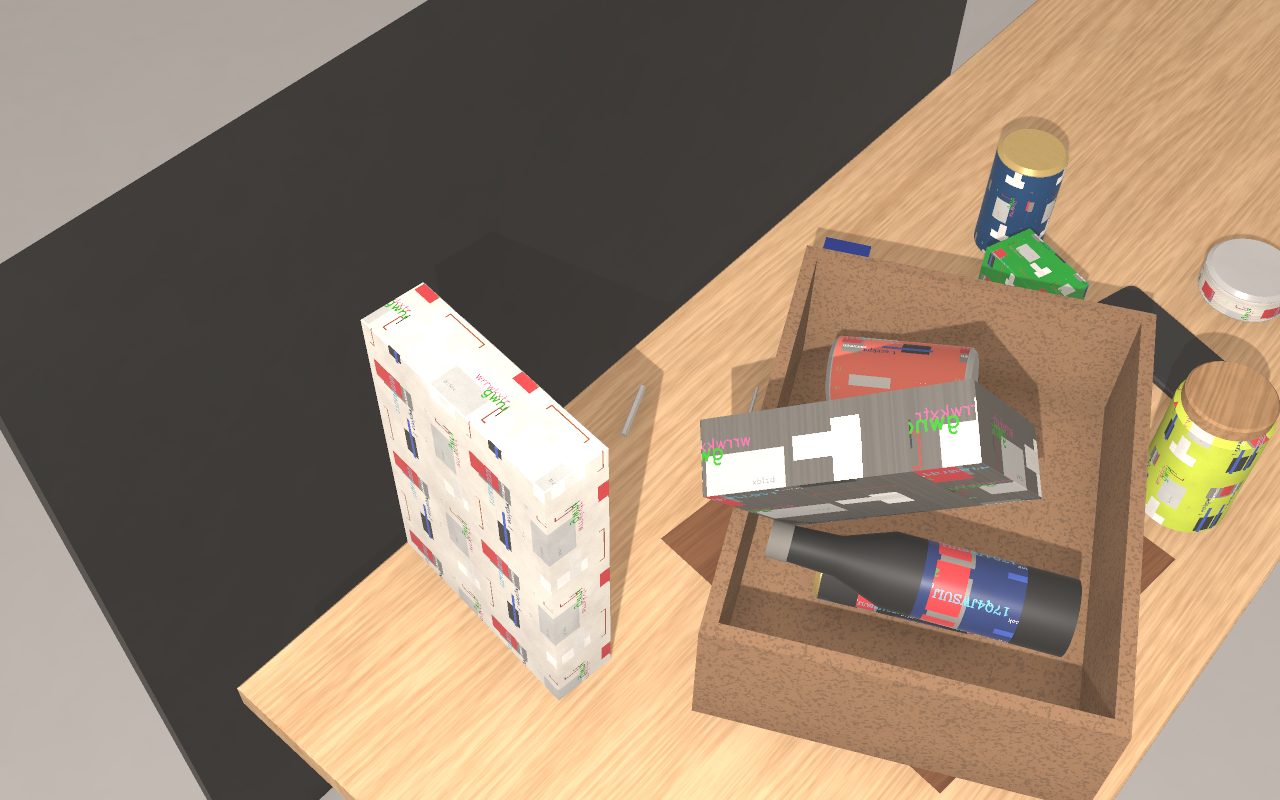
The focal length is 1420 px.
- pixel (921,466) depth from viewpoint: 92 centimetres
- estimated depth of the bottle at (941,584): 104 centimetres
- distance between pixel (815,604) and the bottle at (941,584): 14 centimetres
- the box at (496,486) vs pixel (1086,325) nearer: the box at (496,486)
- farther-by the can at (1021,186) vs pixel (1127,721): 36 centimetres
- which nearer pixel (54,233) or pixel (953,523): pixel (54,233)
- pixel (815,604) distance from viewpoint: 115 centimetres
